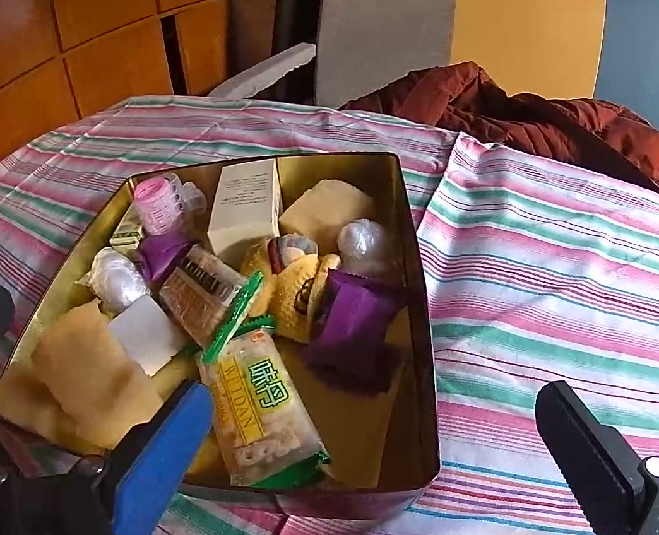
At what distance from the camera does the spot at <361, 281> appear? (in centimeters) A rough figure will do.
24 centimeters
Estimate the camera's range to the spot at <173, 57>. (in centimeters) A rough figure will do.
109 centimeters
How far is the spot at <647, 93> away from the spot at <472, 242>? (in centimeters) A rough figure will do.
84 centimeters
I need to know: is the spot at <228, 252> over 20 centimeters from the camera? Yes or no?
Yes
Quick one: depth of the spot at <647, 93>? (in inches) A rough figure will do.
26 inches
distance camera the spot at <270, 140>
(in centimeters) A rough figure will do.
49 centimeters
